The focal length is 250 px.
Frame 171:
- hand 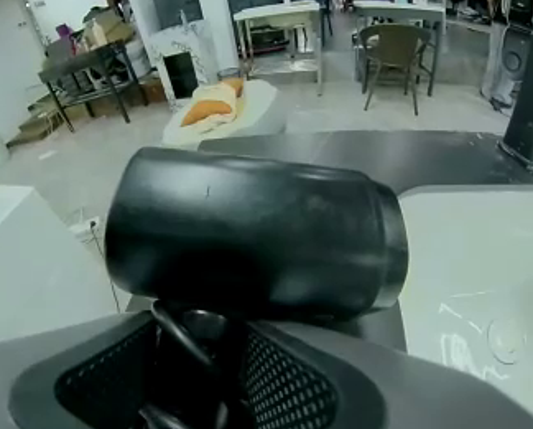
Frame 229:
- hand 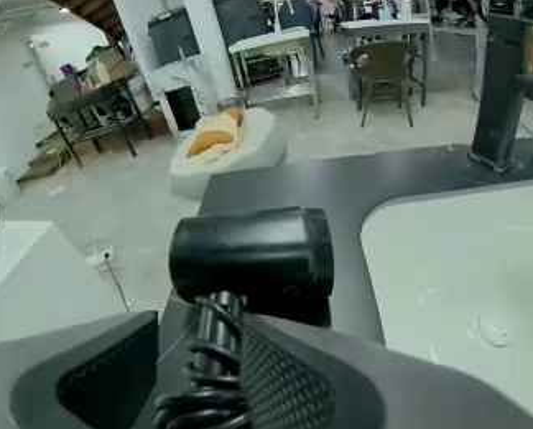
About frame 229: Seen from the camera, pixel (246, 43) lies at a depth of 2.04 m.
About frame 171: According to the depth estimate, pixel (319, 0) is 2.11 m from the camera.
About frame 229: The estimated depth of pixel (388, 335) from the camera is 0.19 m.
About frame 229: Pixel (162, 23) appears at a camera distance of 2.11 m.
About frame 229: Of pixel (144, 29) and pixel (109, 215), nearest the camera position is pixel (109, 215).
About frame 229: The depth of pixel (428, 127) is 1.88 m.
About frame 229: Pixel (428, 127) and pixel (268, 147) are 1.36 m apart.
